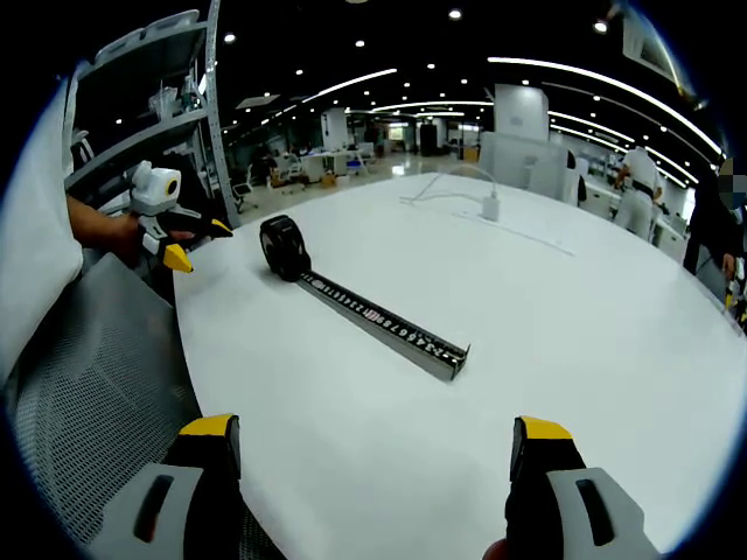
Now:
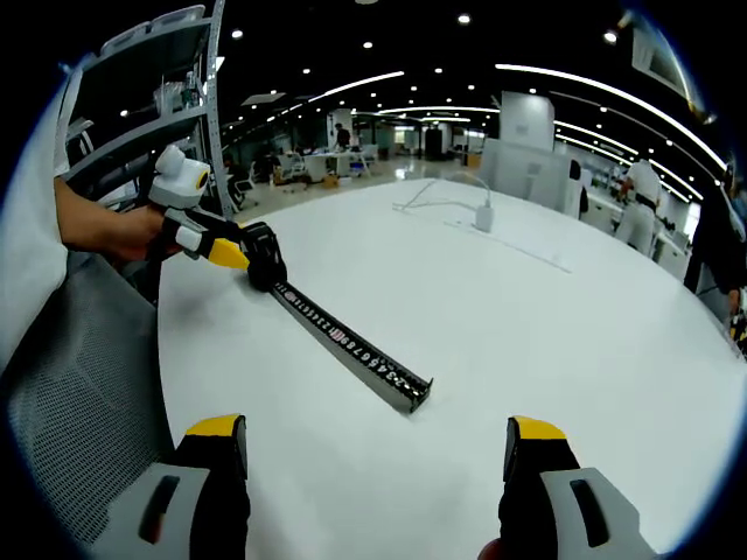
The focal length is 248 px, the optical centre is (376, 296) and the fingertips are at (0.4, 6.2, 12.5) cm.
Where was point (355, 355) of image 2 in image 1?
[393, 331]
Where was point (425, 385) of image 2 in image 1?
[462, 353]
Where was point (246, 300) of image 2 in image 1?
[273, 290]
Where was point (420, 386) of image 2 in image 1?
[459, 354]
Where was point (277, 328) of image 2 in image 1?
[306, 314]
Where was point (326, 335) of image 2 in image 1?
[361, 316]
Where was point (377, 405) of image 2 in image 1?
[413, 378]
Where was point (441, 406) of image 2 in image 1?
[477, 372]
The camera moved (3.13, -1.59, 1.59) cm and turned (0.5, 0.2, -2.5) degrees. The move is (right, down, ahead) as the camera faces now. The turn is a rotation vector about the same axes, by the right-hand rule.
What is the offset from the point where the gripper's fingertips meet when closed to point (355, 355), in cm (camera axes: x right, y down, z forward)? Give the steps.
Same point in image 1: (393, 331)
Lens distortion: small
Corrected for the turn = (393, 331) rotated by (-0.5, -0.2, 2.5) degrees = (391, 334)
Shift in x = 391 - 355 = 36 px
Pixels from centre = 391 - 376 = 15 px
Depth = (focal length × move right - pixels from centre × move ahead) / shift = (248 × 3.13 - 15 × 1.59) / 36 = (776.24 - 23.85) / 36 = 752.39 / 36 = 20.9 cm
Right of the camera ≈ -1.9 cm
Down from the camera ≈ 5.1 cm
From the fingertips = (right, down, depth) - fingertips = (-1.9, 5.1, 20.9) - (0.4, 6.2, 12.5) = (-2.3, -1.1, 8.4) cm
Would closing now pinch that exact spot? no
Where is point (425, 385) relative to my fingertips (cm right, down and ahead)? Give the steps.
Same point in image 1: (462, 353)
Lens distortion: too large to triangulate
Estimated depth ≈ 18.1 cm
Right of the camera ≈ 3.8 cm
Down from the camera ≈ 7.0 cm
From the fingertips = (right, down, depth) - fingertips = (3.8, 7.0, 18.1) - (0.4, 6.2, 12.5) = (3.4, 0.8, 5.6) cm
Would closing now pinch that exact spot? no
